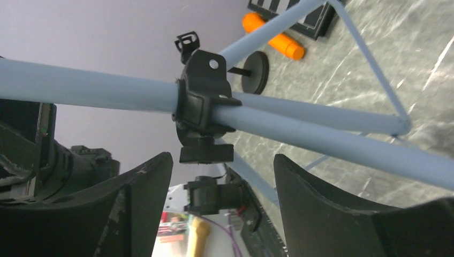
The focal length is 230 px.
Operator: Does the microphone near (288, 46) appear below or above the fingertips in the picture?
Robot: Above
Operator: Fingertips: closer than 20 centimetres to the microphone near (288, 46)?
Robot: No
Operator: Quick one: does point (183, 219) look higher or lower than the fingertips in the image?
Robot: Lower
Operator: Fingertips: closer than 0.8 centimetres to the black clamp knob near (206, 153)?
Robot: No
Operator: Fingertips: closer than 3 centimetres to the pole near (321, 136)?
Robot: No
